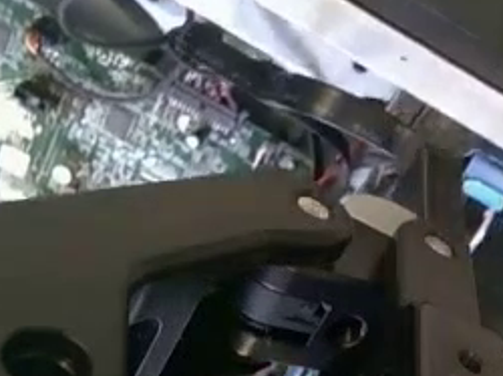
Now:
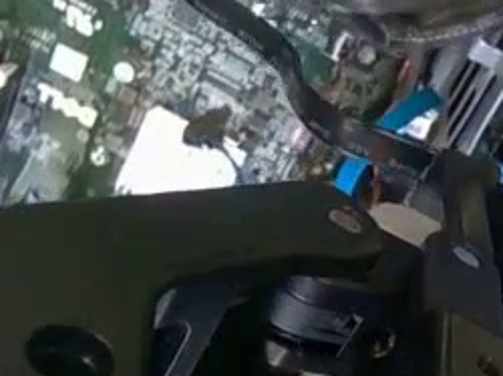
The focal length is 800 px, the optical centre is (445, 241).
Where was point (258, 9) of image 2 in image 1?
[184, 121]
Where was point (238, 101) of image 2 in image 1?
hidden
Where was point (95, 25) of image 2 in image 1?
[35, 129]
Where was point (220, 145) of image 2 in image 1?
hidden
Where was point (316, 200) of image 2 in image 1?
on the gripper
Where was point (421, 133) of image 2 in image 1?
hidden
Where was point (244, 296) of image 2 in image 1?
on the gripper
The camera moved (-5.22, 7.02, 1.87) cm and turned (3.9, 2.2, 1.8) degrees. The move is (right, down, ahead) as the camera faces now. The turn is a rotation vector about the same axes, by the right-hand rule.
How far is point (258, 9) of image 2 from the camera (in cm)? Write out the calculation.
Match in image 1: (184, 121)
Lens distortion: small
With the camera's turn undone = (184, 121) rotated by (-3.9, -2.2, -1.8) degrees = (149, 184)
Disparity in y = 184 − 9 = 175 px
Pixels from centre = 184 − 241 = -57 px
Depth = (focal length × move down − pixels from centre × move ahead) ÷ disparity = (800 × 7.02 − (-57) × 1.87) ÷ 175 = (5616 − (-106.59)) ÷ 175 = 5722.59 ÷ 175 = 32.7 cm
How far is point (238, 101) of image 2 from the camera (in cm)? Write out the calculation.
Match in image 1: hidden, so can't triangulate
Estimated depth ≈ 33.9 cm
